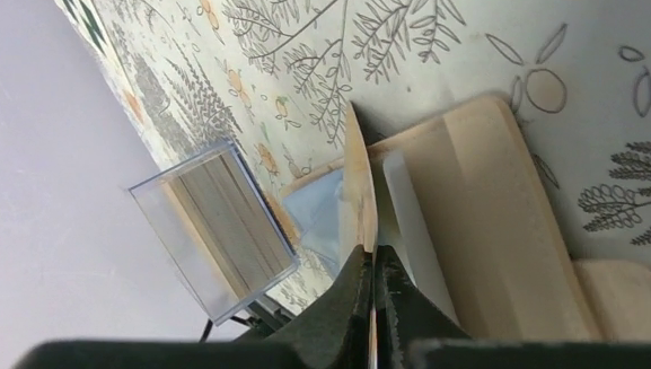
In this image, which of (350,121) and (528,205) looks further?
(350,121)

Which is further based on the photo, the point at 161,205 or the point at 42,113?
the point at 42,113

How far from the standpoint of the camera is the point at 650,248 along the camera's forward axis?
86 mm

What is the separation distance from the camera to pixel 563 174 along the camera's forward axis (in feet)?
0.31

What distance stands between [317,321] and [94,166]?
0.76 m

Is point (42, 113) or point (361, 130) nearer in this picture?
point (361, 130)

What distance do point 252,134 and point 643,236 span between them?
20.3cm

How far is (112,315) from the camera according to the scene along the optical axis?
2.585 feet

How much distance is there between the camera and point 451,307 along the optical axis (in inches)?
4.98

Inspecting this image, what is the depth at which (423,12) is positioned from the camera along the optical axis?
10.7cm

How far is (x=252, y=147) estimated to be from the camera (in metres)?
0.27

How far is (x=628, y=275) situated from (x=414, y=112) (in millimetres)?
64

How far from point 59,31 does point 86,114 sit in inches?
4.77

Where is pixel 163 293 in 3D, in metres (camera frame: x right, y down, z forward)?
(-0.261, 0.178, 0.819)

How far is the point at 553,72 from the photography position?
3.36 inches

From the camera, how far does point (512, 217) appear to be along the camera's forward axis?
0.11m

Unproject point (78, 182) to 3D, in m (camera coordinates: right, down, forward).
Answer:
(-0.362, -0.003, 0.761)

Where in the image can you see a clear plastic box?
(217,225)
